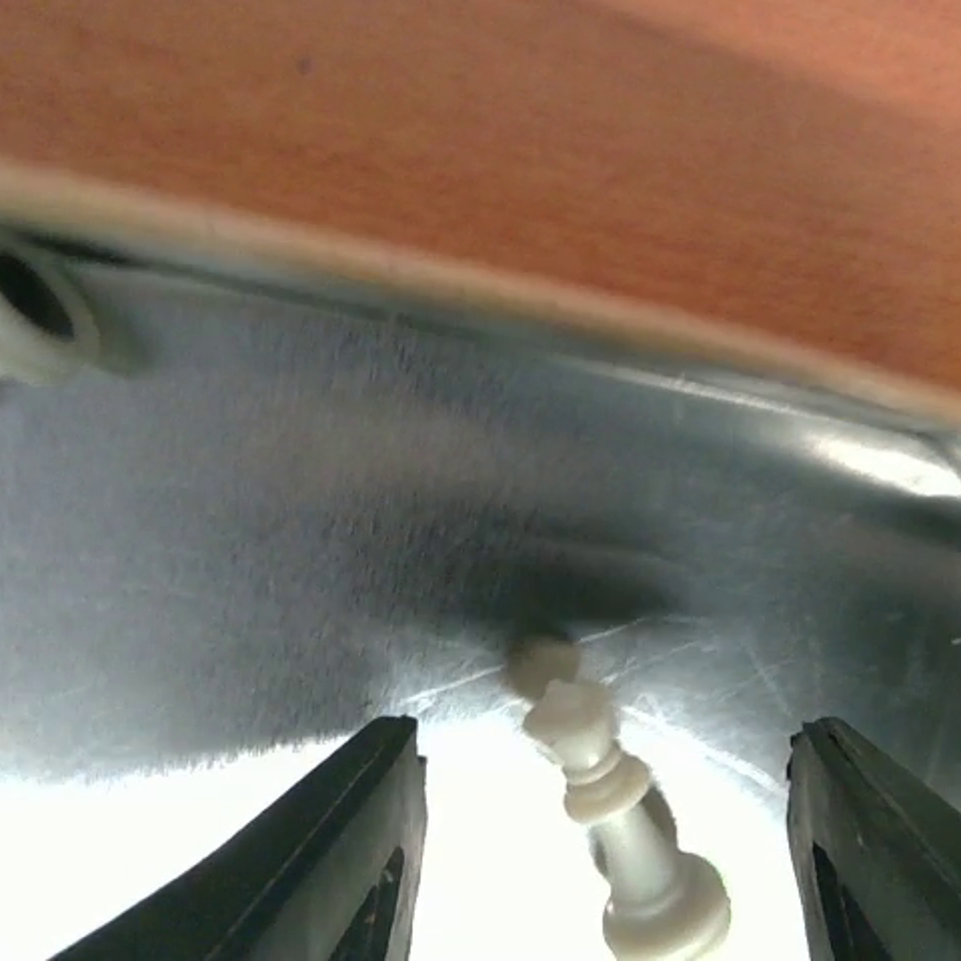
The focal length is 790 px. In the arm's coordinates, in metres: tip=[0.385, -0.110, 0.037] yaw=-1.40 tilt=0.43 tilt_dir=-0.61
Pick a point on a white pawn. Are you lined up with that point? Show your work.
White pawn: pixel (669, 901)
Where the gripper would land: (593, 746)
Error right in the picture ≈ 0.010 m
Error up in the picture ≈ -0.021 m
Picture right, in the arm's axes = (cos(yaw), sin(yaw)) = (cos(-1.40), sin(-1.40)) = (0.170, -0.985)
Picture up, in the arm's axes = (-sin(yaw), cos(yaw)) = (0.985, 0.170)
Move = error right * picture right + error up * picture up = 0.010 * (0.170, -0.985) + (-0.021) * (0.985, 0.170) = (-0.019, -0.013) m
New position = tip + move = (0.385, -0.110) + (-0.019, -0.013) = (0.366, -0.123) m
Distance to move = sqrt((-0.019)^2 + (-0.013)^2) = 0.023 m
Lined up (within 0.02 m)? 0.023 >= 0.02, so no
